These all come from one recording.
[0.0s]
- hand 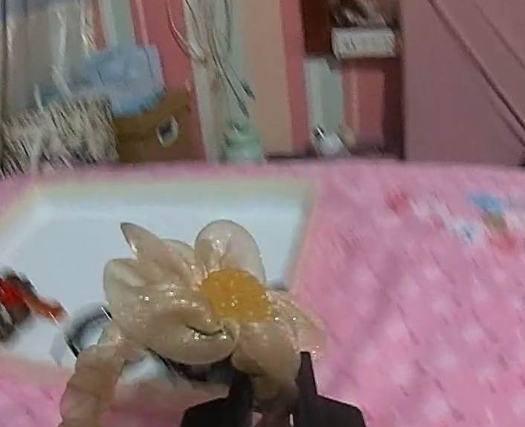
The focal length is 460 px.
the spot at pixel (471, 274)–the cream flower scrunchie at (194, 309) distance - 0.271m
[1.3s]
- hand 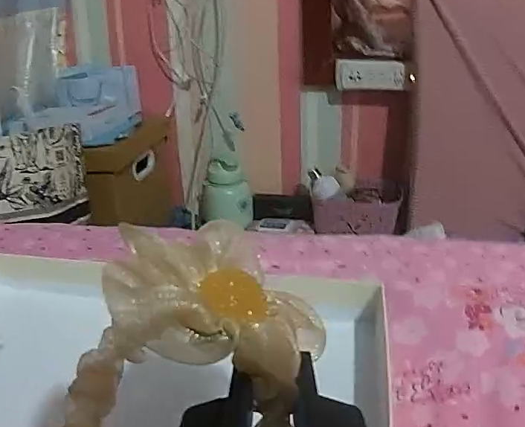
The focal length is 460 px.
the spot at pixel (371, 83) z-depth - 0.924m
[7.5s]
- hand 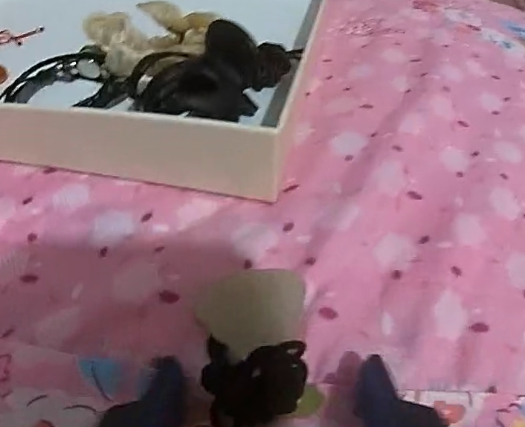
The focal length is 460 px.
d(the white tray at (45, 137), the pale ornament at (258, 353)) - 0.125m
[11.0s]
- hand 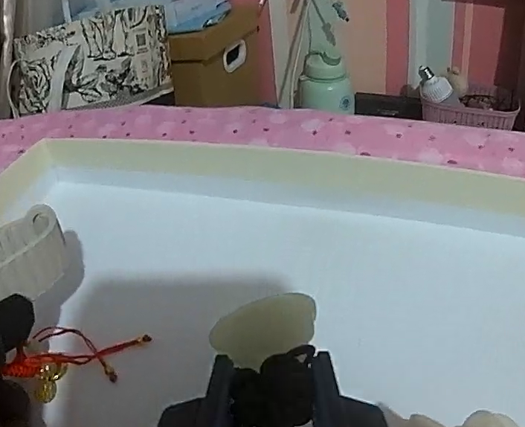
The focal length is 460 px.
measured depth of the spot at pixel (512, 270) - 0.191m
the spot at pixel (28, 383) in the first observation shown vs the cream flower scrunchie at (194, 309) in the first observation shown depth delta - 0.167m
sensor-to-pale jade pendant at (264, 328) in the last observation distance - 0.126m
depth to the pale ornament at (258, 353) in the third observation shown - 0.115m
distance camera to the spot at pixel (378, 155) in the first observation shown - 1.111m
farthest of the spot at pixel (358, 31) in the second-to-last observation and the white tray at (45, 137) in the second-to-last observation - the spot at pixel (358, 31) in the second-to-last observation
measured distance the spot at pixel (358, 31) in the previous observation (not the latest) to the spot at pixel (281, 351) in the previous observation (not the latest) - 0.238m
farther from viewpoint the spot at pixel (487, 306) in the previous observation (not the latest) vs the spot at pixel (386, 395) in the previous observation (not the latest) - the spot at pixel (487, 306) in the previous observation (not the latest)
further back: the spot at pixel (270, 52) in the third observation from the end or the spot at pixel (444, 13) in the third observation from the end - the spot at pixel (270, 52) in the third observation from the end
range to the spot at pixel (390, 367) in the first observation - 0.256m
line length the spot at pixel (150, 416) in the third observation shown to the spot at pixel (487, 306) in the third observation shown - 0.114m
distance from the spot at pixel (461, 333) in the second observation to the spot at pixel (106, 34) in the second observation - 1.007m
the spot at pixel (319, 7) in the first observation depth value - 1.023m
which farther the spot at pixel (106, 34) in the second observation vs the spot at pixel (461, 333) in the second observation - the spot at pixel (106, 34) in the second observation
